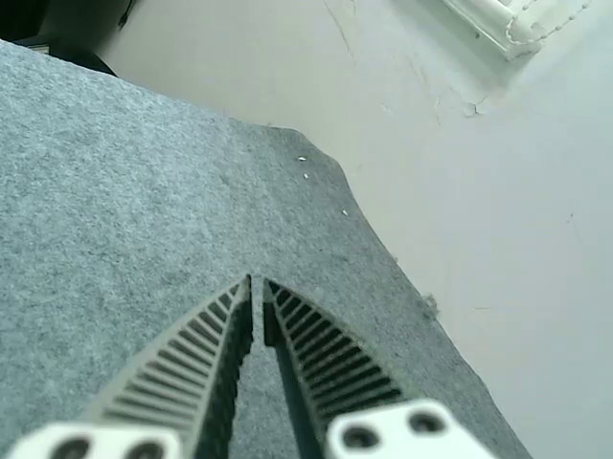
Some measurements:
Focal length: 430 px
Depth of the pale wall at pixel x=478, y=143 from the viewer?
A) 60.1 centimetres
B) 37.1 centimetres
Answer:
A
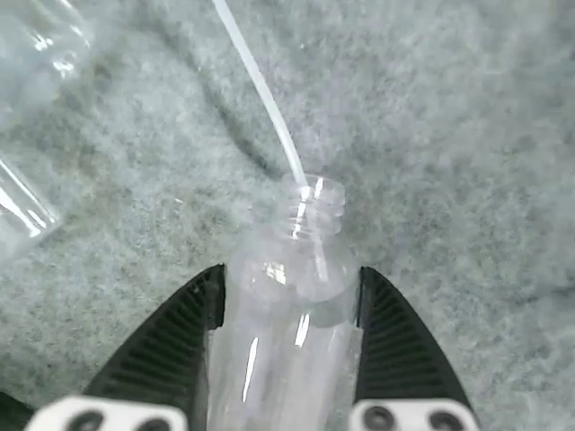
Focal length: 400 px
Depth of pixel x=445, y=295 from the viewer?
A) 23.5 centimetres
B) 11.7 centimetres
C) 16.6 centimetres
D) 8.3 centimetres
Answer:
C
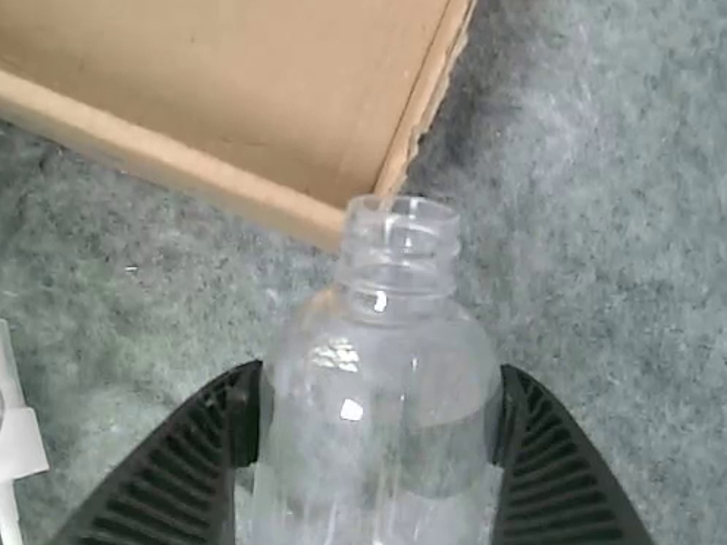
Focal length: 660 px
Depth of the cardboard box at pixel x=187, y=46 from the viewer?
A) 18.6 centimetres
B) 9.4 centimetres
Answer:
A
